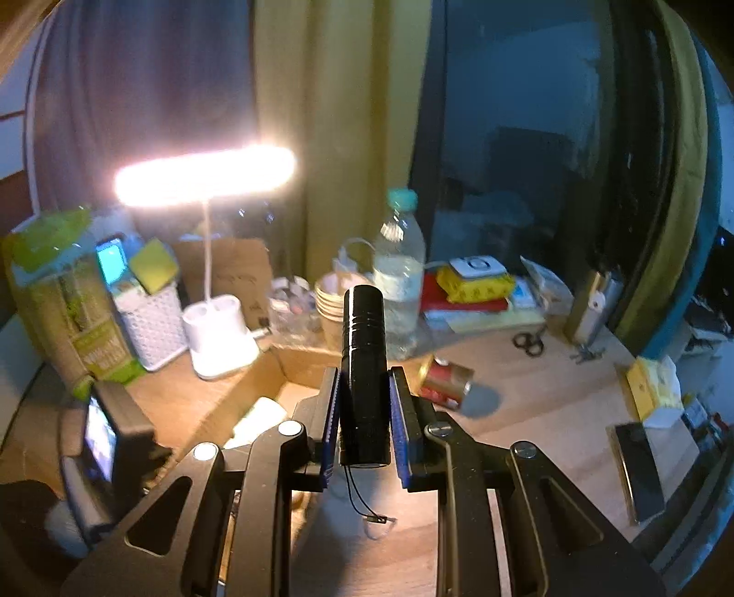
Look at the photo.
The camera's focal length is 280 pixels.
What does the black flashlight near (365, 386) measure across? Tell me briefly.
The width of the black flashlight near (365, 386) is 2.0 centimeters.
